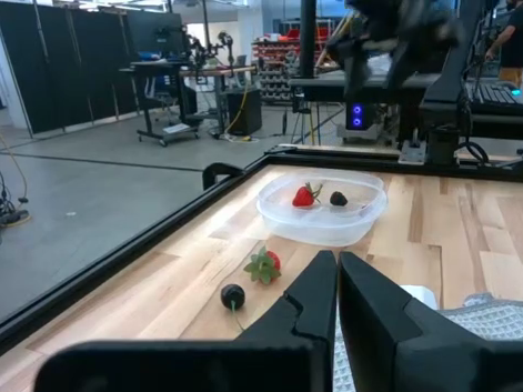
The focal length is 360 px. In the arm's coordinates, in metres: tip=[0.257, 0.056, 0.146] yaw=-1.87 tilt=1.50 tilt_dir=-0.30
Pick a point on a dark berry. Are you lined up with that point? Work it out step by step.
Dark berry: pixel (231, 292)
Spot straight below the gripper: below the picture
Error right in the picture ≈ -0.088 m
Error up in the picture ≈ 0.199 m
Picture right, in the arm's axes = (cos(yaw), sin(yaw)) = (cos(-1.87), sin(-1.87)) = (-0.295, -0.956)
Picture up, in the arm's axes = (-sin(yaw), cos(yaw)) = (0.956, -0.295)
Move = error right × picture right + error up × picture up = -0.088 × (-0.295, -0.956) + 0.199 × (0.956, -0.295) = (0.216, 0.025) m
Target = tip + move = (0.257, 0.056) + (0.216, 0.025) = (0.473, 0.081) m
Distance to move = √(0.216² + 0.025²) = 0.217 m
Lined up (within 0.02 m)? 0.217 ≥ 0.02, so no
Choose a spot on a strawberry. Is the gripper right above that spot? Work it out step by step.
Strawberry: pixel (263, 267)
Spot straight below the gripper: below the picture
Error right in the picture ≈ -0.060 m
Error up in the picture ≈ 0.241 m
Picture right, in the arm's axes = (cos(yaw), sin(yaw)) = (cos(-1.87), sin(-1.87)) = (-0.295, -0.956)
Picture up, in the arm's axes = (-sin(yaw), cos(yaw)) = (0.956, -0.295)
Move = error right × picture right + error up × picture up = -0.060 × (-0.295, -0.956) + 0.241 × (0.956, -0.295) = (0.248, -0.014) m
Target = tip + move = (0.257, 0.056) + (0.248, -0.014) = (0.505, 0.042) m
Distance to move = √(0.248² + (-0.014)²) = 0.248 m
Lined up (within 0.02 m)? 0.248 ≥ 0.02, so no
